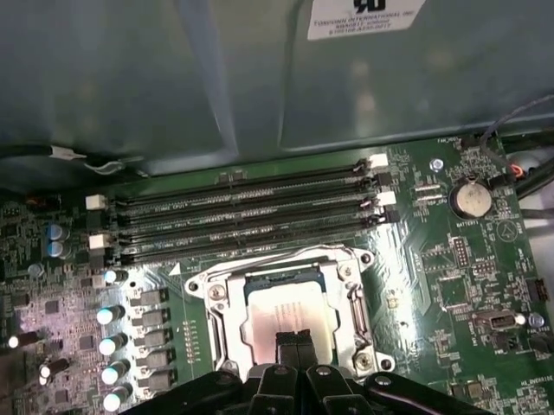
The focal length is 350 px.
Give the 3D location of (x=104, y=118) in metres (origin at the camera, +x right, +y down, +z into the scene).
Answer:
(-0.064, -0.035, 0.128)

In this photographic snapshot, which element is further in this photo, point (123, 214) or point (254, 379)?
point (123, 214)

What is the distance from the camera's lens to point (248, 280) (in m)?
0.18

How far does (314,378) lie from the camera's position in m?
0.11

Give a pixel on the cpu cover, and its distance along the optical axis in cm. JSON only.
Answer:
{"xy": [210, 298], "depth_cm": 17.8}

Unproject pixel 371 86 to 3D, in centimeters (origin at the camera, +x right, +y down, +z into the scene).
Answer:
(3.7, -4.8, 13.1)

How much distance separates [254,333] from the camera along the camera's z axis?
17.4cm

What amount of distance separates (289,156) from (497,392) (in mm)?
169

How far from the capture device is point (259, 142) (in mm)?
171

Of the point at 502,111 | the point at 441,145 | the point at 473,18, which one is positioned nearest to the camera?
the point at 473,18

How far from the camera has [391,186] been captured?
179 mm

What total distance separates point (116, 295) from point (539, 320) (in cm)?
22.9

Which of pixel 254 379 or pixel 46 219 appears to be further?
pixel 46 219

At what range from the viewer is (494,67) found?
0.431 feet

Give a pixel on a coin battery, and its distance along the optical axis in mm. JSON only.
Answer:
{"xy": [472, 199], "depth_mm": 191}

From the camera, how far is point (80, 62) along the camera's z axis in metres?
0.09

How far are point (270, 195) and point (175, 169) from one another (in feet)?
0.18

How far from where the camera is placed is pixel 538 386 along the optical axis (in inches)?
7.18

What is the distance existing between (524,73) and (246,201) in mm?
139
